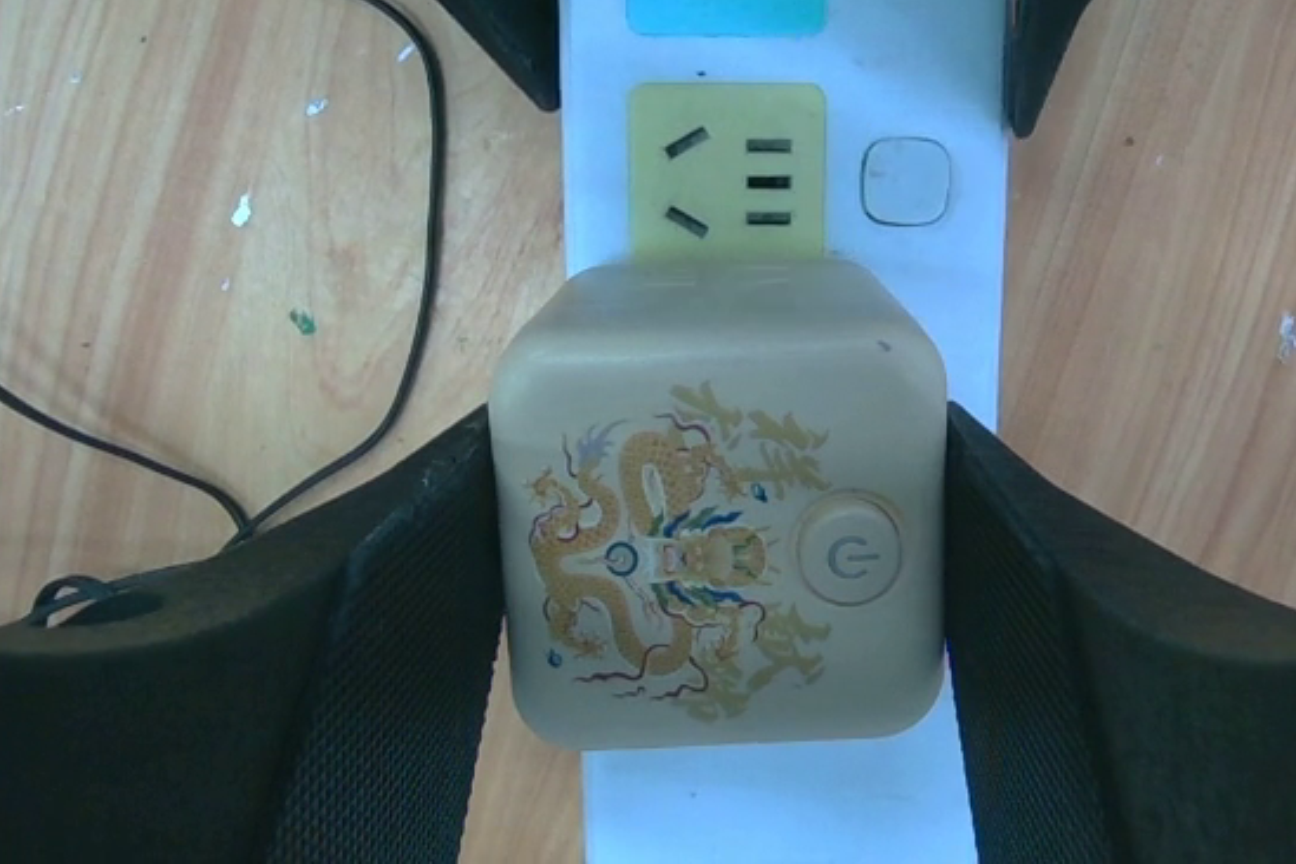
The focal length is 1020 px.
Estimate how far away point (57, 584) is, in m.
0.208
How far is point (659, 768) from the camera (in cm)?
18.5
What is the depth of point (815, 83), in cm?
17.3
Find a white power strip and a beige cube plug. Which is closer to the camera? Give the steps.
White power strip: at (862, 12), depth ≈ 17.1 cm
Beige cube plug: at (716, 390), depth ≈ 12.0 cm
Compare the depths: 12.0 < 17.1
Answer: beige cube plug
